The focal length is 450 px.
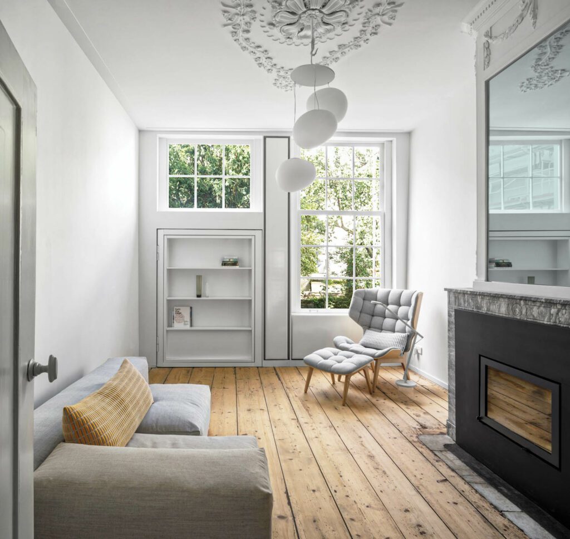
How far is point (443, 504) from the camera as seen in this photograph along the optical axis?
224 centimetres

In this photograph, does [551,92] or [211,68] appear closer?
[551,92]

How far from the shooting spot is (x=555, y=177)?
2100mm

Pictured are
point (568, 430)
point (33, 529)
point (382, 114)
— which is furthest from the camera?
point (382, 114)

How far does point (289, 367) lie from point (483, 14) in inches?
155

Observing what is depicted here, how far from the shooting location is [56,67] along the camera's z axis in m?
2.73

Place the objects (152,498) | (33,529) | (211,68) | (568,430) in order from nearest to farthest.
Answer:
(33,529)
(152,498)
(568,430)
(211,68)

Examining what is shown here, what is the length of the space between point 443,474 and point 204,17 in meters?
3.17

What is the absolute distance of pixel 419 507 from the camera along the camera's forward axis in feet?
7.29

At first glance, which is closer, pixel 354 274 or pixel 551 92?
pixel 551 92

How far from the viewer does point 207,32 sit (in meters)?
3.06

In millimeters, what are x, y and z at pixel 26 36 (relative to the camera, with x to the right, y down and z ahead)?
(-1336, -1206, 2314)

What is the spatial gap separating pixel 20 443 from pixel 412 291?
410cm

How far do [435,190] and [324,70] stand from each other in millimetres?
2387

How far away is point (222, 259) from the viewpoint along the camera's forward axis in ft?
17.7

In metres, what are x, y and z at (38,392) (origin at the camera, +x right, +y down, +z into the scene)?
(-1.38, 0.69, 2.50)

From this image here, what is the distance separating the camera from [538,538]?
195 centimetres

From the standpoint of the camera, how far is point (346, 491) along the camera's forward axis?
2.39 m

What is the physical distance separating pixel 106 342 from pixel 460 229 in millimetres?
3327

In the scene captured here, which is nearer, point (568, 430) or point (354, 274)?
point (568, 430)

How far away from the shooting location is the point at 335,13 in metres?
2.77

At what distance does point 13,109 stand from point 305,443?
8.71ft

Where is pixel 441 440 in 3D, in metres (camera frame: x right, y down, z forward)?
(1.08, 1.18, 3.08)
